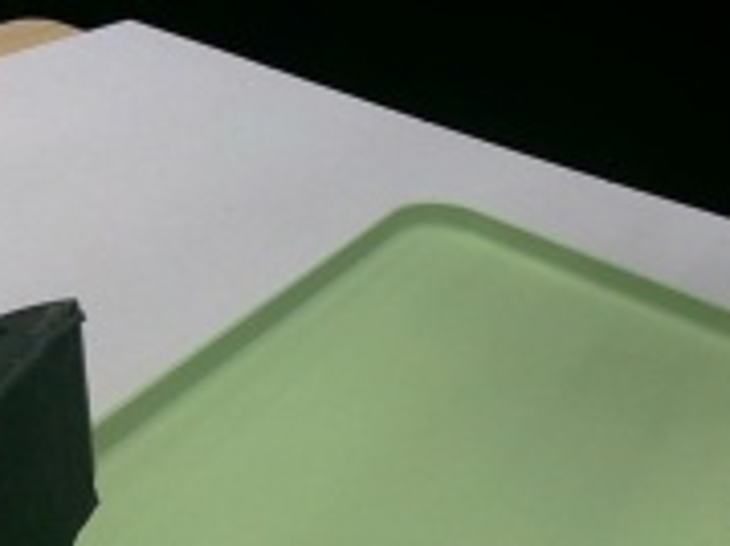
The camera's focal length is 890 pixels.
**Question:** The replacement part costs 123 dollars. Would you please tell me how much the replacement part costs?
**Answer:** The replacement part costs 123 dollars.

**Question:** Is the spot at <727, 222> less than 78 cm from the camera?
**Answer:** yep

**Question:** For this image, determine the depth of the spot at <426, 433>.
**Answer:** 33.4 cm.

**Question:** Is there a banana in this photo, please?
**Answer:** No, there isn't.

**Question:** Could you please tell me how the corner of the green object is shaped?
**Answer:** Rounded

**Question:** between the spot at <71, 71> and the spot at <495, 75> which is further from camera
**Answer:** The spot at <495, 75> is deeper.

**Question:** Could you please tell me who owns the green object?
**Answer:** Sorry, the photo can't tell me that.

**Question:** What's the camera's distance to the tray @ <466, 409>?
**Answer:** That's 35.0 cm.

